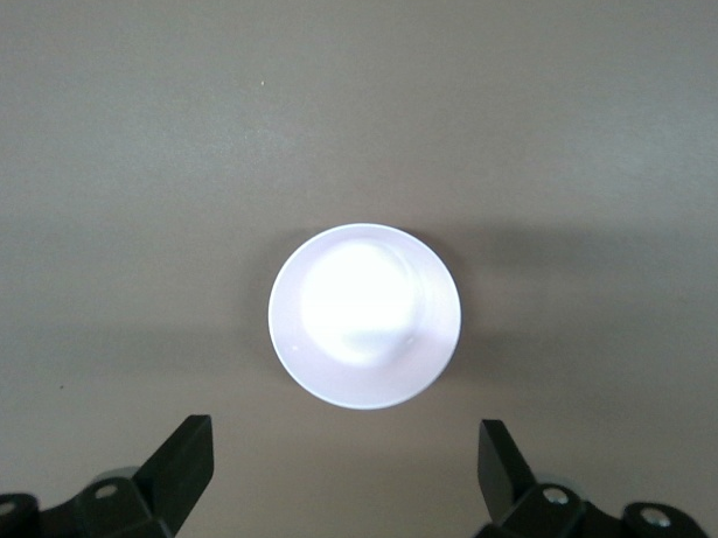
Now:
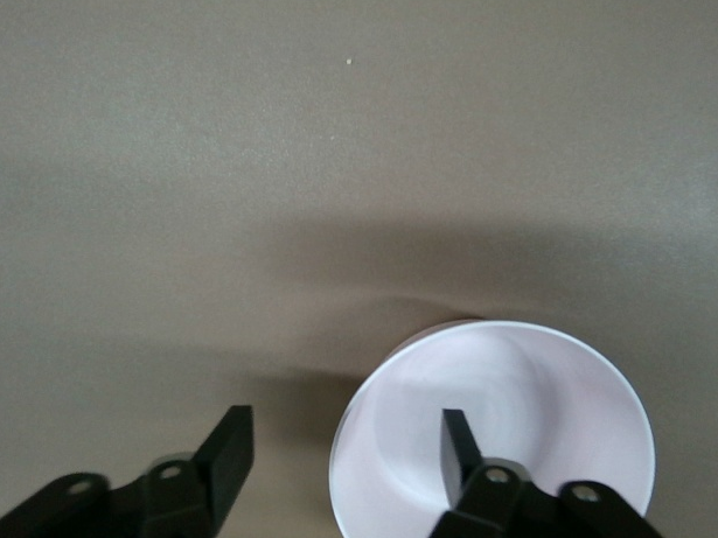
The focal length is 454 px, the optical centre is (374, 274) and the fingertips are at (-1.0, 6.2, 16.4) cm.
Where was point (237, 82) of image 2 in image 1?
[196, 103]
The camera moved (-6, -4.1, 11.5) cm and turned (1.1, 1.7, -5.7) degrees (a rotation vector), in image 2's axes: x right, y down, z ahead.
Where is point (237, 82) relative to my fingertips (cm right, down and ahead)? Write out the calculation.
In image 1: (196, 103)
Lens distortion: small
Corrected for the turn = (196, 103) rotated by (-1.1, -1.7, 5.7) degrees = (199, 93)
Disparity in x = 199 - 237 = -38 px
Pixels from centre = 199 - 374 = -175 px
Depth = (focal length * move right - pixels from centre * move ahead) / disparity = (454 * (-6) - (-175) * 11.5) / (-38) = (-2724 - (-2012.5)) / (-38) = -711.5 / (-38) = 18.7 cm
Right of the camera = (x - centre x) * depth / focal length = (237 - 374) * 18.7 / 454 = -5.6 cm
Down from the camera = (y - centre y) * depth / focal length = (82 - 274) * 18.7 / 454 = -7.9 cm
From the fingertips = (right, down, depth) - fingertips = (-5.6, -7.9, 18.7) - (-1.0, 6.2, 16.4) = (-4.6, -14.1, 2.3) cm
Between the fingers? no
